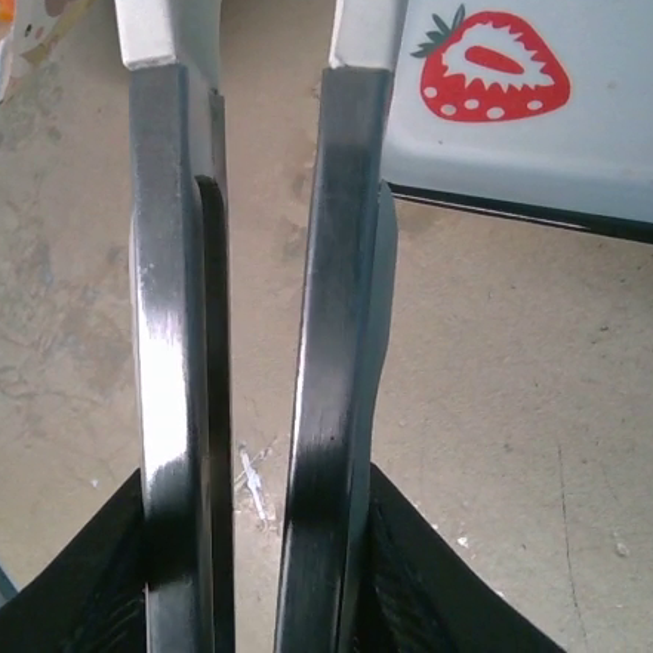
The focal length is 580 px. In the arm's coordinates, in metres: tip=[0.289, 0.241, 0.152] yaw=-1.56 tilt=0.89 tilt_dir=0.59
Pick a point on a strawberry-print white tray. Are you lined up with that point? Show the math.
Strawberry-print white tray: at (618, 120)
Going straight down, the gripper lands at: (256, 491)
Gap right in the picture ≈ 0.057 m
Gap up in the picture ≈ 0.113 m
Picture right, in the arm's axes = (cos(yaw), sin(yaw)) = (cos(-1.56), sin(-1.56)) = (0.011, -1.000)
Picture up, in the arm's axes = (-sin(yaw), cos(yaw)) = (1.000, 0.011)
Move = gap right × picture right + gap up × picture up = 0.057 × (0.011, -1.000) + 0.113 × (1.000, 0.011) = (0.114, -0.056) m
Goal = tip + move = (0.289, 0.241) + (0.114, -0.056) = (0.403, 0.185) m
Length of the move = √(0.114² + (-0.056)²) = 0.127 m
Lined up (within 0.02 m)? 0.127 ≥ 0.02, so no
